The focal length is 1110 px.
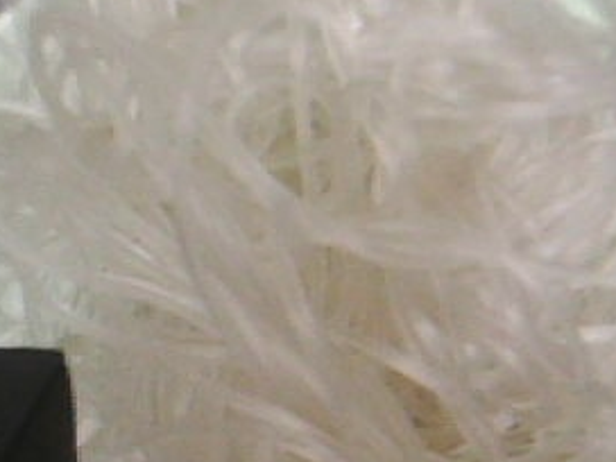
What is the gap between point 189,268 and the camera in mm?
156

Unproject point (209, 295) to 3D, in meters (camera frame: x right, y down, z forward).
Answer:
(-0.013, 0.009, 0.155)

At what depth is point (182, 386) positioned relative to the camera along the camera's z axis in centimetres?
15.7

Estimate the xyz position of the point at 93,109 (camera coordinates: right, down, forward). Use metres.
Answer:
(-0.033, -0.019, 0.177)

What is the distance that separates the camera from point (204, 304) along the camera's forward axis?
0.508 ft

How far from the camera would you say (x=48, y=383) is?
0.102 meters

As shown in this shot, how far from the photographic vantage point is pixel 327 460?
0.147m

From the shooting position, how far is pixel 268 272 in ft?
0.510

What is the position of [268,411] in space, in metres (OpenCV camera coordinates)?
(-0.005, 0.024, 0.149)

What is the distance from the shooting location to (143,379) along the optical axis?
160 mm

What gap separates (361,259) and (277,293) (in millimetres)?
13

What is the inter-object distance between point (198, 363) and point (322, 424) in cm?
2.0

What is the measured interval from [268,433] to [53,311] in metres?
0.046

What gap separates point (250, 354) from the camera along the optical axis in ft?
0.503

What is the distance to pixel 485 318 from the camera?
0.511 ft
